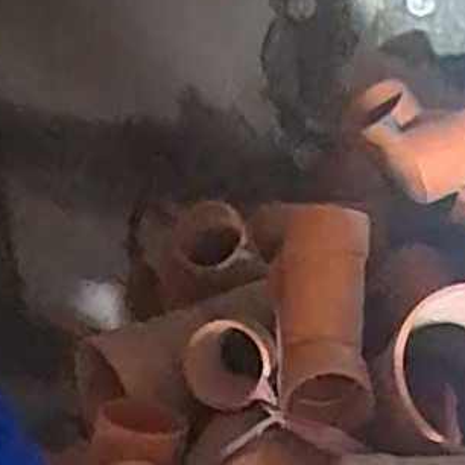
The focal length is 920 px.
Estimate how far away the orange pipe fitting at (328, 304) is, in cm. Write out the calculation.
Edge pixels: (321, 204), (325, 424)
True size ≈ 15.8 cm
Size in the image = √((325 - 321)² + (424 - 204)²) = 220 px
Distance from the camera = focal length × true size / size in the image = 920 × 15.8 / 220 = 66.1 cm
